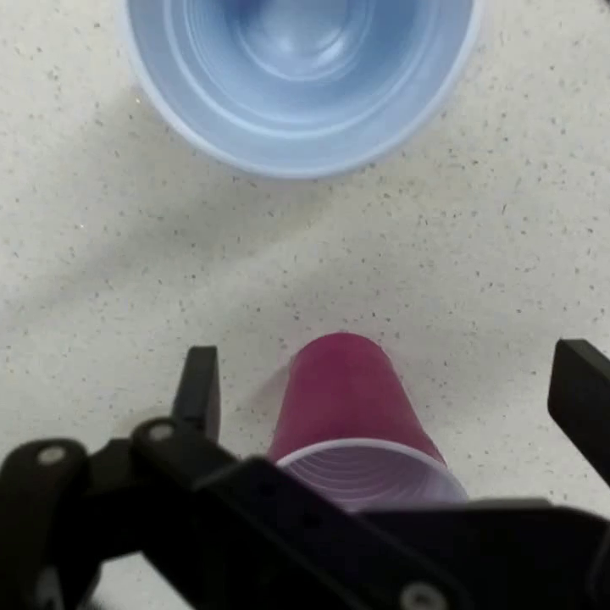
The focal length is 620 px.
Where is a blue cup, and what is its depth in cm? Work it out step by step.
Position in the image: (298, 152)
Edge pixels: (143, 89), (451, 89)
Apparent size = 451 - 143 = 308 px
Actual size ≈ 8.3 cm
Depth = focal length * actual size / apparent size = 620 * 8.3 / 308 = 16.7 cm
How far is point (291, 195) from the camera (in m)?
0.307
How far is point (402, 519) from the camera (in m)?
0.094
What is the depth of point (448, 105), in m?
0.287
